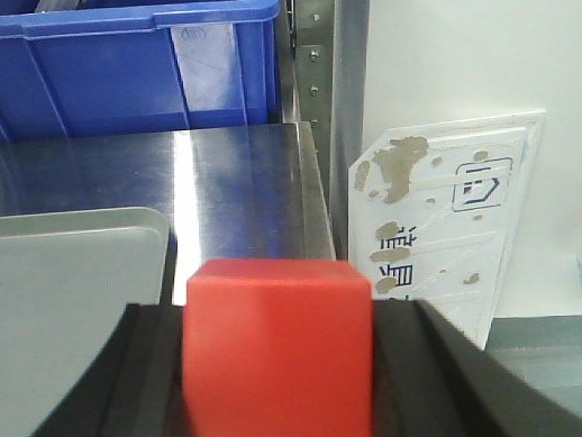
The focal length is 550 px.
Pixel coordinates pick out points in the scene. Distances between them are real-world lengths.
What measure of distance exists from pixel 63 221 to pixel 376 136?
0.515 metres

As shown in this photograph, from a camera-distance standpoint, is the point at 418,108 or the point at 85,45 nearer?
the point at 85,45

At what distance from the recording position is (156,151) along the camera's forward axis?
0.578 metres

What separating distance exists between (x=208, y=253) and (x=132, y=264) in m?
0.062

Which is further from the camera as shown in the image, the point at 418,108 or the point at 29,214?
the point at 418,108

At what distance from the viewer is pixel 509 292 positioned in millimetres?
1183

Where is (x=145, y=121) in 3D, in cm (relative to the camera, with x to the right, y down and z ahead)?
(-16.0, -10.7, 60.4)

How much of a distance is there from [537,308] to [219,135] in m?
0.932

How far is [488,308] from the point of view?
1183 mm

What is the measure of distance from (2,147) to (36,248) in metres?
0.191

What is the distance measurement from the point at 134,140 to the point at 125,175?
59mm

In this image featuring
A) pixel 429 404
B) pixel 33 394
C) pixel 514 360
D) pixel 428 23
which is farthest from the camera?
pixel 514 360

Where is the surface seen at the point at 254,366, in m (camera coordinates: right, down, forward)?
(-0.006, 0.025, 0.097)

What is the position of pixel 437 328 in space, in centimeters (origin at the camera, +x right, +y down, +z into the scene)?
(2.6, 1.9, 10.0)

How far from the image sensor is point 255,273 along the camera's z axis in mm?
98

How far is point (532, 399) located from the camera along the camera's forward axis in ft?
0.267

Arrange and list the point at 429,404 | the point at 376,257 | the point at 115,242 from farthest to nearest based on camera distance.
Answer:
the point at 376,257 > the point at 115,242 > the point at 429,404

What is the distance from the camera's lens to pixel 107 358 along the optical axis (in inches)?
3.76

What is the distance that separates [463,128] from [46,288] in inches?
26.12

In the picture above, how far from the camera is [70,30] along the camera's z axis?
49.5 centimetres

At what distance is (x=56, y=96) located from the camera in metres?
0.565

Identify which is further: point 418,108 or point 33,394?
point 418,108

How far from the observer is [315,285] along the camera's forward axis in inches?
3.72
